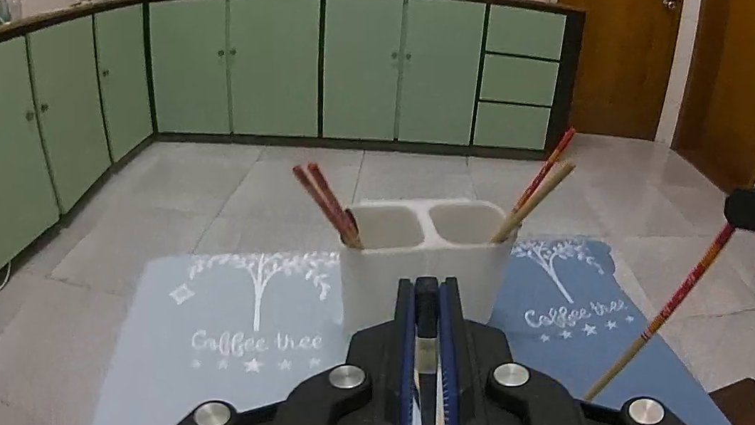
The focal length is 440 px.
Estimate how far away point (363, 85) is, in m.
1.97
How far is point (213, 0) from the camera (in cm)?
174.1
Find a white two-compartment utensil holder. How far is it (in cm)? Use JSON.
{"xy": [423, 264], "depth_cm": 34.6}
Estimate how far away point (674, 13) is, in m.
2.35
